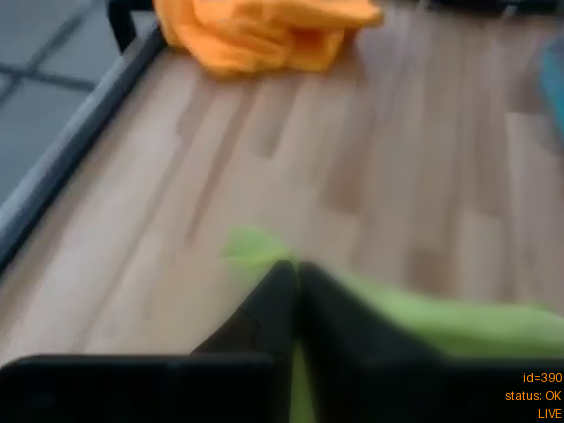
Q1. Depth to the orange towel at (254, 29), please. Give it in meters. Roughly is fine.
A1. Approx. 0.42 m.

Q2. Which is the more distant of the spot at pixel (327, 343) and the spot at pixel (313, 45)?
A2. The spot at pixel (313, 45).

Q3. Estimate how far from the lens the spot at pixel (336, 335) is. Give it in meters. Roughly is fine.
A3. Approx. 0.07 m.

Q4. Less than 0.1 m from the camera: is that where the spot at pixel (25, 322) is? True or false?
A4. False.

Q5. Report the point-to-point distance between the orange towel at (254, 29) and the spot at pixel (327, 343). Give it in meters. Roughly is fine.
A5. Approx. 0.42 m.

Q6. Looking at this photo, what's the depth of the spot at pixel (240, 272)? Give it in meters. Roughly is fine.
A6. Approx. 0.31 m.

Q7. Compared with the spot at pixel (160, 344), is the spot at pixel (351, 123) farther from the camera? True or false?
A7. True.

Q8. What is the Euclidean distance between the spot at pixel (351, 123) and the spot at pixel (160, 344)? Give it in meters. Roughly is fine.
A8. Approx. 0.28 m.

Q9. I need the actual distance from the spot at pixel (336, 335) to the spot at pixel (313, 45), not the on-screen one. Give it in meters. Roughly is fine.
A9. Approx. 0.43 m.

